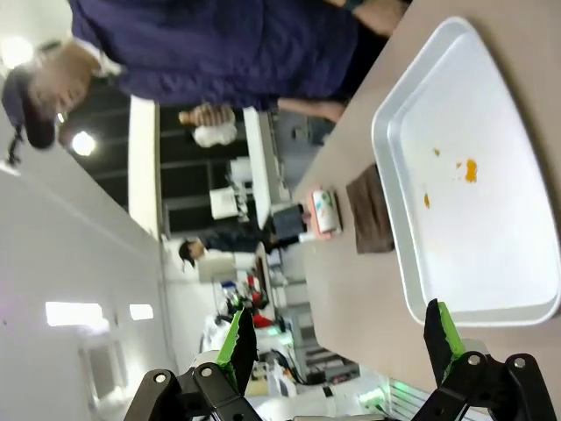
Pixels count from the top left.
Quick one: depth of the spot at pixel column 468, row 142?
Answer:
approx. 34 cm
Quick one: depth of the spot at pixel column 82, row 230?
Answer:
approx. 276 cm
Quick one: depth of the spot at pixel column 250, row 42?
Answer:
approx. 56 cm
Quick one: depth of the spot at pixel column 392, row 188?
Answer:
approx. 51 cm
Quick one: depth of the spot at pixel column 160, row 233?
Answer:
approx. 579 cm
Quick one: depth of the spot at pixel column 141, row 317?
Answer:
approx. 410 cm
